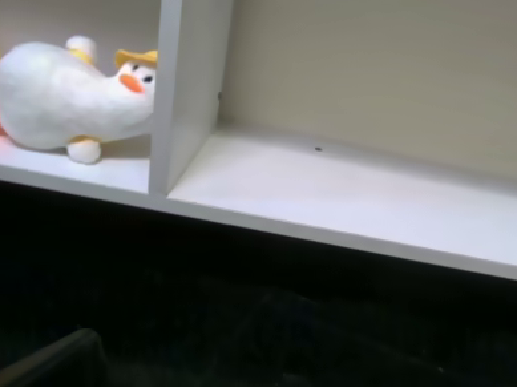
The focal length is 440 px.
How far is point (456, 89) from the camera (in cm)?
46.3
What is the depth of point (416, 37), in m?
0.44
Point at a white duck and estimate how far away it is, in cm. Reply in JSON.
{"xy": [64, 95], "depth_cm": 28.5}
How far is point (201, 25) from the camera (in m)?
0.31
